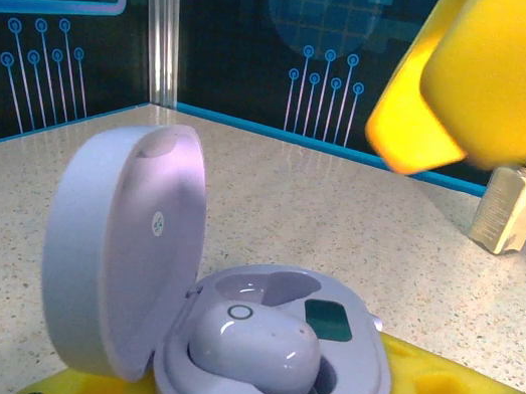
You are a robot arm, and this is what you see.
<question>Would a leftward swipe starting at the lid, as seen by the camera, head toward the glossy lilac earbud at pixel 252,344?
(1) no (2) yes</question>
<answer>(1) no</answer>
<question>Were the lid exchanged with an item placed at the very middle of the picture, in which direction, right or left, would the lid be carried?
(1) right (2) left</question>
<answer>(1) right</answer>
<question>If a banner gradually covered the image from the bottom up, which of the glossy lilac earbud at pixel 252,344 or the lid would be hidden first?
(1) the glossy lilac earbud (2) the lid</question>
<answer>(1) the glossy lilac earbud</answer>
<question>If the picture were mirrored top-to-bottom, would the glossy lilac earbud at pixel 252,344 then sit nearer the top edge than the lid?
(1) no (2) yes</question>
<answer>(2) yes</answer>
